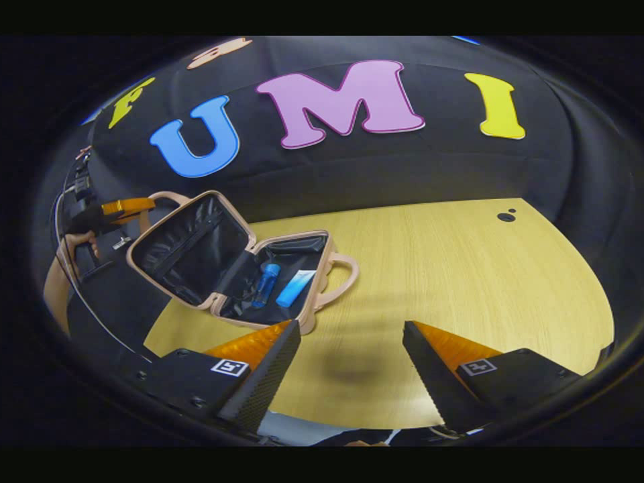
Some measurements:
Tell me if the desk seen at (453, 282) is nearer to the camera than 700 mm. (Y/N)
Y
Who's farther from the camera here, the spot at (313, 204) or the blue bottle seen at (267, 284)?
The spot at (313, 204)
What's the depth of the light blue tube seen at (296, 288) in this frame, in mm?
Approx. 415 mm
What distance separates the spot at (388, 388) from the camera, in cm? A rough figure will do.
Approx. 20 cm
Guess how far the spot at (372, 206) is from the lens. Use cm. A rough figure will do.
Approx. 62 cm
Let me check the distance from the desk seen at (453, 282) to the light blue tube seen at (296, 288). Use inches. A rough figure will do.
Approx. 13 in
